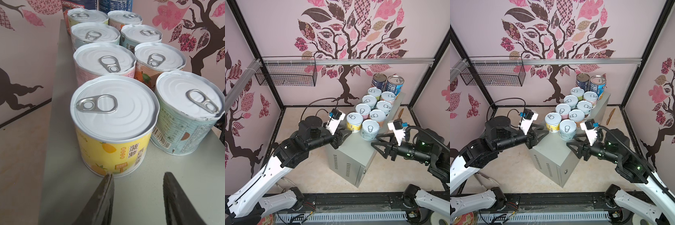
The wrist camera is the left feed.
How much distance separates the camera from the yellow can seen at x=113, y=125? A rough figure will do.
10 cm
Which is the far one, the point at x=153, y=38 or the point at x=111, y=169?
The point at x=153, y=38
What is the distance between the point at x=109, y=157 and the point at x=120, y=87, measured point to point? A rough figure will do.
6 cm
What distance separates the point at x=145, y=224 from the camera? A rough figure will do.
12 cm
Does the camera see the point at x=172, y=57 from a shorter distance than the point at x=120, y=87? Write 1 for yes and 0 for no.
0
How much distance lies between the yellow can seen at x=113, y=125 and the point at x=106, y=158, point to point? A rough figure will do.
3 cm
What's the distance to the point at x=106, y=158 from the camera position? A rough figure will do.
11 cm
